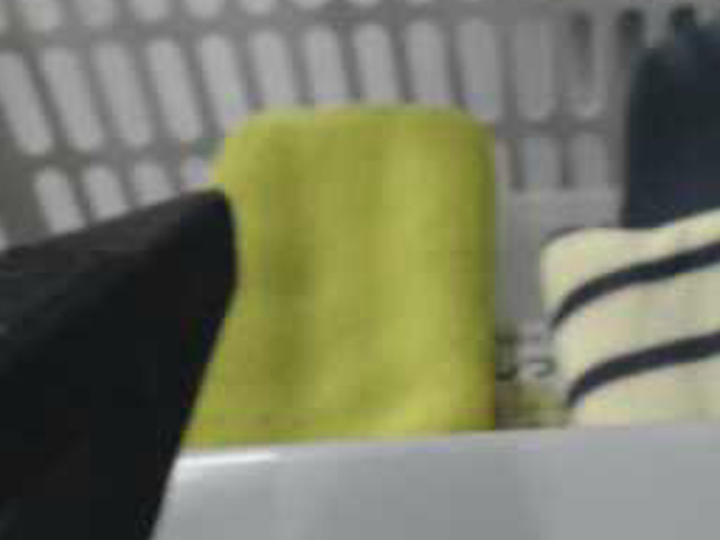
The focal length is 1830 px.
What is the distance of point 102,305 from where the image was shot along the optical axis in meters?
0.133

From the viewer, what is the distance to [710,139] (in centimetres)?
41.7

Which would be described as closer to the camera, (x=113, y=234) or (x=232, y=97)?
(x=113, y=234)

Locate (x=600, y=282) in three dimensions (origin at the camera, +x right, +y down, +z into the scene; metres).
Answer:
(0.047, 0.003, 0.358)

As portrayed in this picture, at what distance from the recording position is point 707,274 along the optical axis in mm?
351

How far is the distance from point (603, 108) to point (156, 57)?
0.440 feet

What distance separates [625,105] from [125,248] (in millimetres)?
358

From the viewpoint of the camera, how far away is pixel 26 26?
1.581ft

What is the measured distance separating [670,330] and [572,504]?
146mm

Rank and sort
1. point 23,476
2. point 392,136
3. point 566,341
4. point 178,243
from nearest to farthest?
1. point 23,476
2. point 178,243
3. point 566,341
4. point 392,136

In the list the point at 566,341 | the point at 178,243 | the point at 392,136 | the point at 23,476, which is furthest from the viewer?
the point at 392,136

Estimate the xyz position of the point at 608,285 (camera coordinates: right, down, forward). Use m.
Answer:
(0.049, 0.003, 0.357)

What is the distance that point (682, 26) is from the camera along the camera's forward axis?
0.462m

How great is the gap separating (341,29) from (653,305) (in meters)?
0.154

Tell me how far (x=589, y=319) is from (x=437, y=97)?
0.157 m

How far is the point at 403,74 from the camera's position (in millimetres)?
486

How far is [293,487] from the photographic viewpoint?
0.214 m

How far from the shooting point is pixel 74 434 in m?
0.131

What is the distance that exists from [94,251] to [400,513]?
8.3 cm

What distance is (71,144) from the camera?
1.699ft

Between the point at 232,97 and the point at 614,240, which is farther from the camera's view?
the point at 232,97

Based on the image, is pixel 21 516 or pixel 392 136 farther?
pixel 392 136

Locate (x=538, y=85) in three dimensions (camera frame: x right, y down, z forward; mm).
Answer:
(49, -50, 496)
